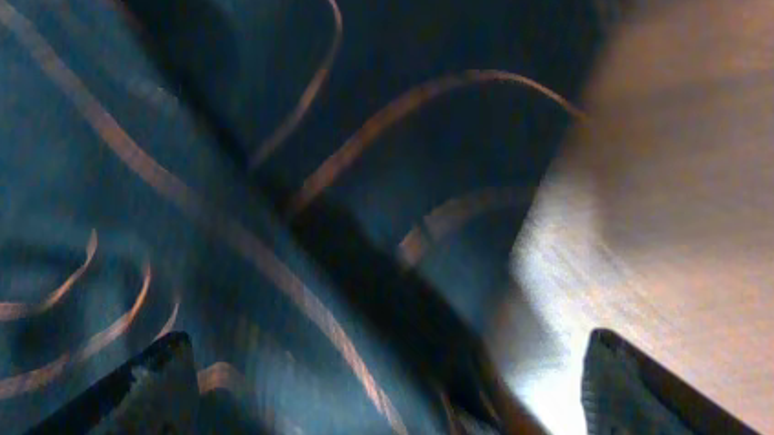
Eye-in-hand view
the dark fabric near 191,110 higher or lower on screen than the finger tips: Higher.
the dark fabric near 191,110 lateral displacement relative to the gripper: Left by 4.0 centimeters.
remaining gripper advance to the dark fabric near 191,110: 4.1 centimeters.
